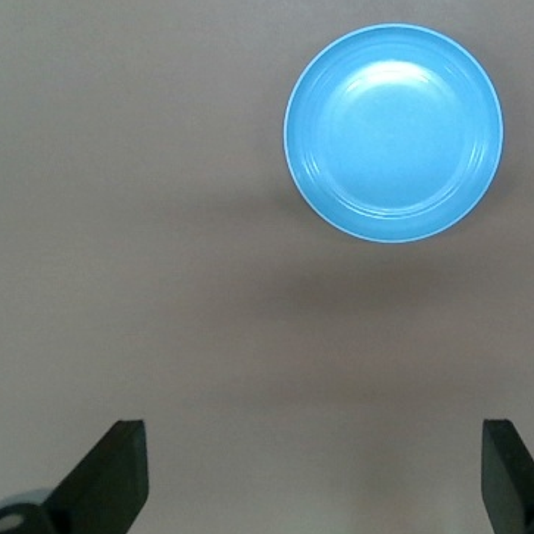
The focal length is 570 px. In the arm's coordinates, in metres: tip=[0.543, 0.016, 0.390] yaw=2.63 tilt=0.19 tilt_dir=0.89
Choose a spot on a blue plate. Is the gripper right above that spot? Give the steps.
Blue plate: pixel (394, 134)
Going straight down, the gripper lands at: (353, 168)
Gap right in the image: about 0.039 m
Gap up in the image: about 0.031 m
Image right, in the arm's axes = (cos(yaw), sin(yaw)) = (cos(2.63), sin(2.63)) = (-0.872, 0.490)
Image up, in the arm's axes = (-sin(yaw), cos(yaw)) = (-0.490, -0.872)
Move = gap right * image right + gap up * image up = 0.039 * (-0.872, 0.490) + 0.031 * (-0.490, -0.872) = (-0.049, -0.008) m
Goal = tip + move = (0.543, 0.016) + (-0.049, -0.008) = (0.494, 0.008) m
Distance to move = sqrt((-0.049)^2 + (-0.008)^2) = 0.050 m
Lined up (within 0.02 m)? 0.050 >= 0.02, so no
